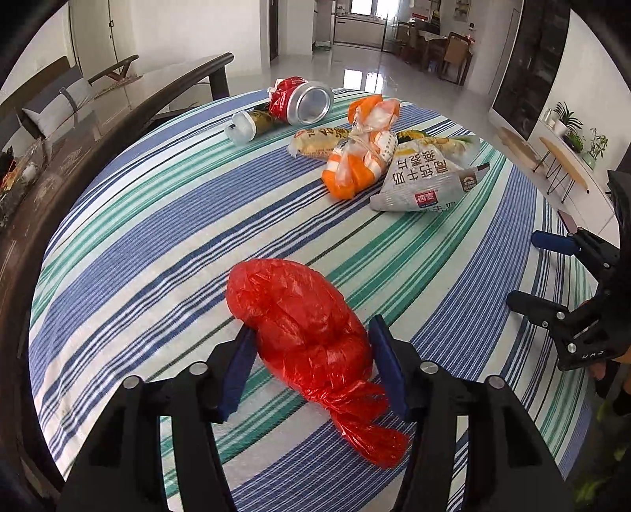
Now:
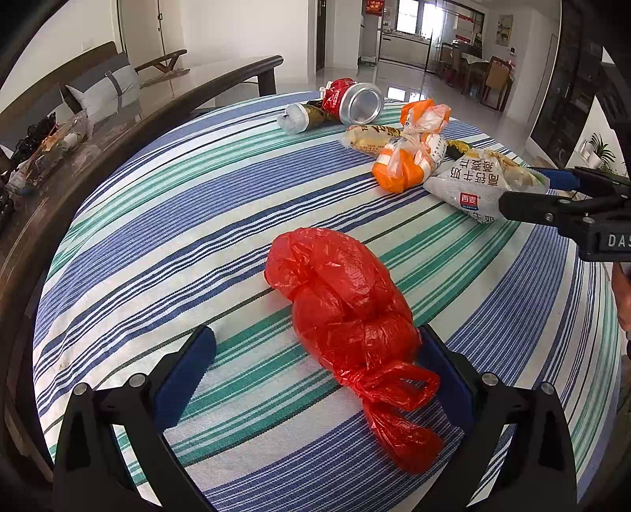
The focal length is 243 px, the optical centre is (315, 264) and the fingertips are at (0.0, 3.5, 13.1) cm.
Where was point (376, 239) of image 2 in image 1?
[329, 252]
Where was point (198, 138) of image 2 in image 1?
[151, 157]
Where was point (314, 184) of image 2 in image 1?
[265, 199]
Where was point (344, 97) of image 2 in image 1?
[291, 99]
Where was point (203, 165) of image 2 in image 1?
[157, 189]
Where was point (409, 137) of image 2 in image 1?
[358, 138]
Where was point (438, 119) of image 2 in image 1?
[387, 116]
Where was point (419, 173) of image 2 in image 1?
[369, 175]
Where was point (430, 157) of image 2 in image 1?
[380, 157]
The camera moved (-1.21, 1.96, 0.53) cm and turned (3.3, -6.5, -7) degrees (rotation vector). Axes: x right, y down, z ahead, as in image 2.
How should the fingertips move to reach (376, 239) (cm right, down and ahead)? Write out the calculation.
In image 1: (329, 252)
Lens distortion: small
Corrected for the turn = (329, 252) rotated by (-3.3, 6.5, 7) degrees = (357, 269)
Parallax in y = 269 - 239 = 30 px
Pixels from centre = 269 - 264 = 5 px
Depth = (focal length × move down - pixels from centre × move ahead) / parallax = (243 × 1.96 - 5 × 0.53) / 30 = (476.28 - 2.65) / 30 = 473.63 / 30 = 15.8 cm
Right of the camera = (x - centre x) × depth / focal length = (376 - 315) × 15.8 / 243 = 4.0 cm
Down from the camera = (y - centre y) × depth / focal length = (239 - 264) × 15.8 / 243 = -1.6 cm
From the fingertips = (right, down, depth) - fingertips = (4.0, -1.6, 15.8) - (0.0, 3.5, 13.1) = (4.0, -5.1, 2.7) cm
Would closing now pinch that exact spot? no
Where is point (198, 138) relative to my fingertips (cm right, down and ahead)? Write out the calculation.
In image 1: (151, 157)
Lens distortion: too large to triangulate
Depth by eye ≈ 24.2 cm
Right of the camera ≈ -14.2 cm
Down from the camera ≈ -15.4 cm
From the fingertips = (right, down, depth) - fingertips = (-14.2, -15.4, 24.2) - (0.0, 3.5, 13.1) = (-14.2, -18.9, 11.1) cm
Would closing now pinch that exact spot? no
